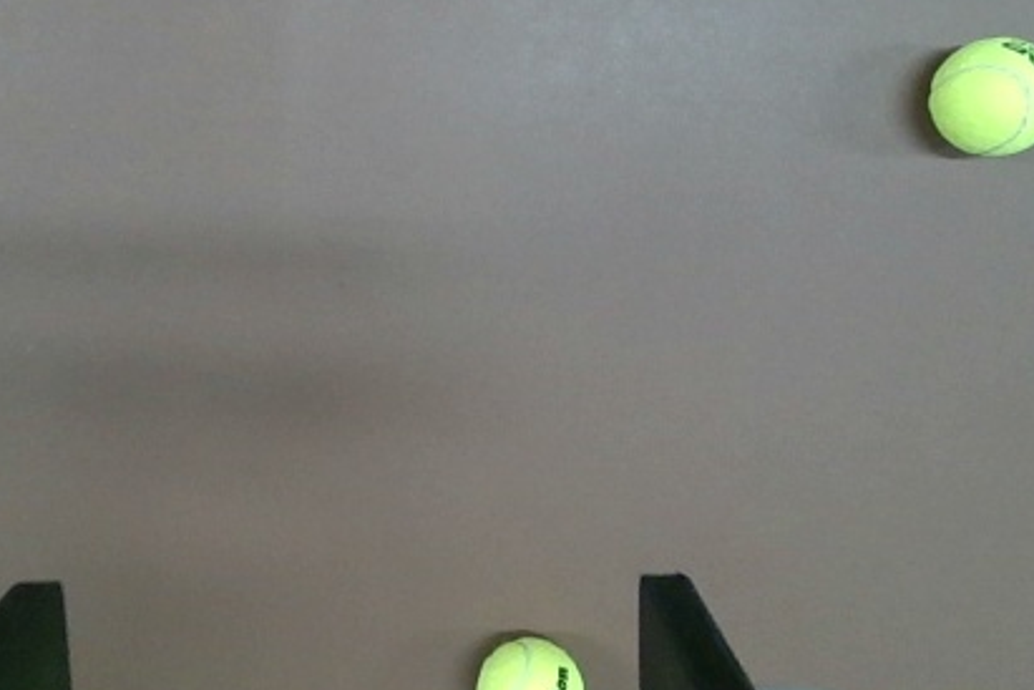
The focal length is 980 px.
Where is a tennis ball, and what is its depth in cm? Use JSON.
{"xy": [997, 96], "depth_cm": 53.0}
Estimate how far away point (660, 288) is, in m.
0.607
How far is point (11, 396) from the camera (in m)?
0.633
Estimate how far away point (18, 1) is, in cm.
60.0
